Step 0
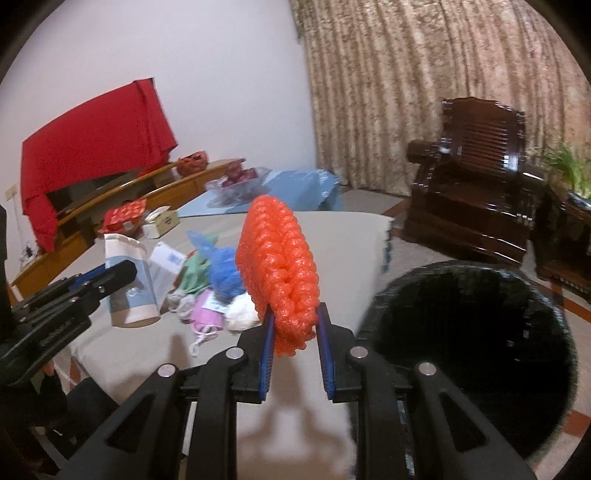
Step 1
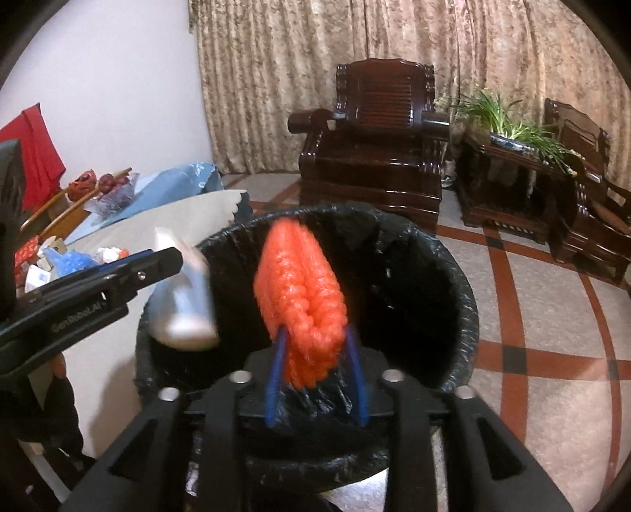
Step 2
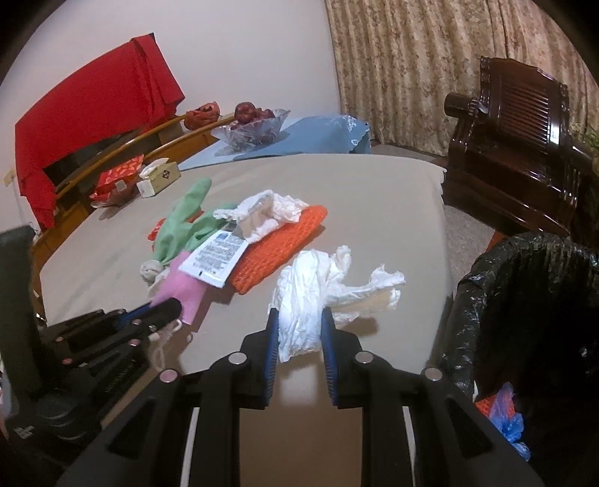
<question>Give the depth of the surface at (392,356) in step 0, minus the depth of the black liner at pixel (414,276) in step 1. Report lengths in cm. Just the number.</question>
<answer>4.0</answer>
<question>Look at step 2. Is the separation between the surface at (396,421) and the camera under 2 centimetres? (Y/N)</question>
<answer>N</answer>
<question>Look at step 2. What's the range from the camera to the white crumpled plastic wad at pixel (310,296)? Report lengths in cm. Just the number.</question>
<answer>11.8</answer>
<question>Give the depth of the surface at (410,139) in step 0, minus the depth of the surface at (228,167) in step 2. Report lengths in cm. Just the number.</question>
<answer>117.8</answer>
